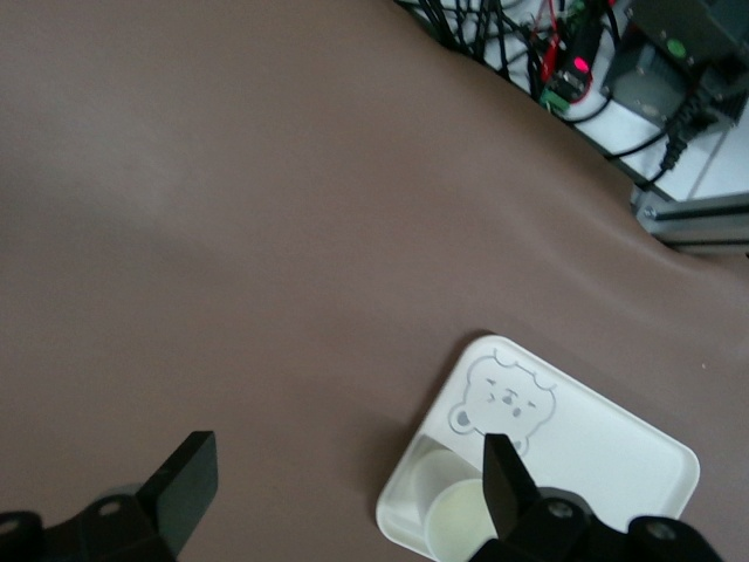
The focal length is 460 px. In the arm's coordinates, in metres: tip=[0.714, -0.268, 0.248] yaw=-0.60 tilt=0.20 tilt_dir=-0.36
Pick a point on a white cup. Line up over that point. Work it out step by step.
White cup: pixel (453, 514)
Spot straight below the gripper: (313, 344)
Gap right in the image ≈ 0.100 m
Gap up in the image ≈ -0.124 m
Image right, in the arm's axes = (cos(yaw), sin(yaw)) = (cos(-0.60), sin(-0.60)) = (0.825, -0.565)
Image up, in the arm's axes = (-sin(yaw), cos(yaw)) = (0.565, 0.825)
Move = gap right · image right + gap up · image up = 0.100 · (0.825, -0.565) + (-0.124) · (0.565, 0.825) = (0.012, -0.159) m
New position = tip + move = (0.714, -0.268) + (0.012, -0.159) = (0.726, -0.427) m
Distance to move = √(0.012² + (-0.159)²) = 0.159 m
Lined up to begin with (within 0.02 m)? 0.159 ≥ 0.02, so no
